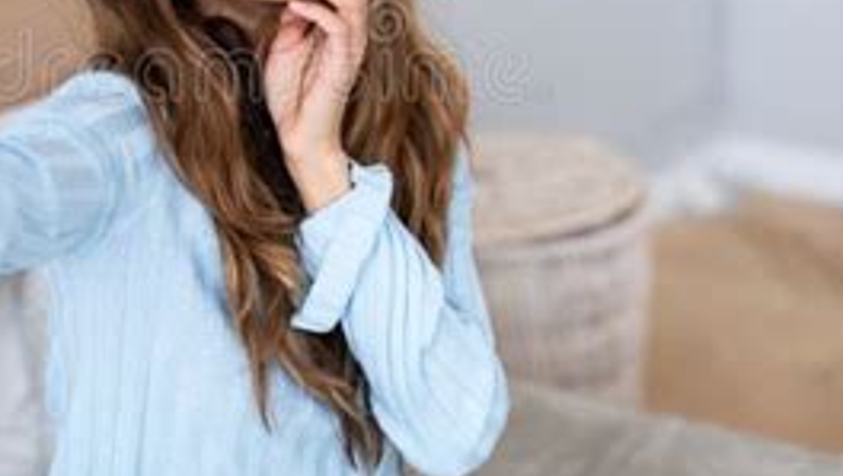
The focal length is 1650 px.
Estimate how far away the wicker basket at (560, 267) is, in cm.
217.2
